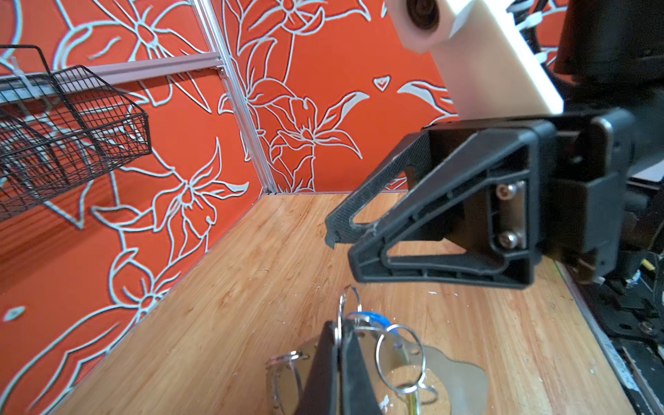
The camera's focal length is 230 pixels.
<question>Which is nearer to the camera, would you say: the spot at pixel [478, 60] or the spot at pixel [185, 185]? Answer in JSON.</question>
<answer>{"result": "spot at pixel [478, 60]"}</answer>
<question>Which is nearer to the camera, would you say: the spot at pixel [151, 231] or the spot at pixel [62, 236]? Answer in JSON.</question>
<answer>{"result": "spot at pixel [62, 236]"}</answer>
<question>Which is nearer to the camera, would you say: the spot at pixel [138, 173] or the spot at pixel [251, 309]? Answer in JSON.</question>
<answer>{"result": "spot at pixel [251, 309]"}</answer>
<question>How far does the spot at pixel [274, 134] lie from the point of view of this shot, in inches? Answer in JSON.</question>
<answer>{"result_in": 29.8}</answer>
